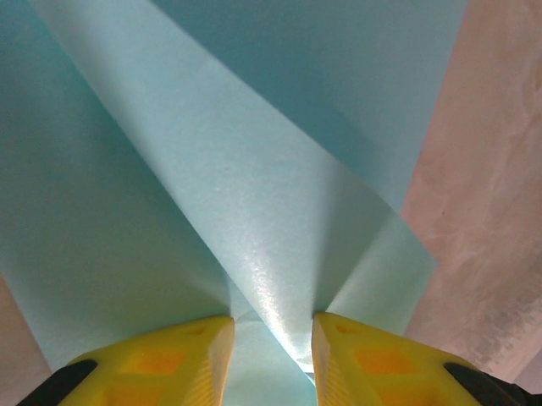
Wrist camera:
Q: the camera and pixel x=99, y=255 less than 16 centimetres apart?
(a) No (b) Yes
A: b
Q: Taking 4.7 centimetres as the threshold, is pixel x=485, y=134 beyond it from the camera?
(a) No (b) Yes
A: b
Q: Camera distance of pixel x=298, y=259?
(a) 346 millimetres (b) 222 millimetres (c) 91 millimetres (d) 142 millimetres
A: c
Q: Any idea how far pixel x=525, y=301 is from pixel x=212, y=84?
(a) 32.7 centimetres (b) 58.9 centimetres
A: a
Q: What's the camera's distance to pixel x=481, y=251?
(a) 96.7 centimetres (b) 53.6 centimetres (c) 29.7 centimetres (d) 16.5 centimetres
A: d
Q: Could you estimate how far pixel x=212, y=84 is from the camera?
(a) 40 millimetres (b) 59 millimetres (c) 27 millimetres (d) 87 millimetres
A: b
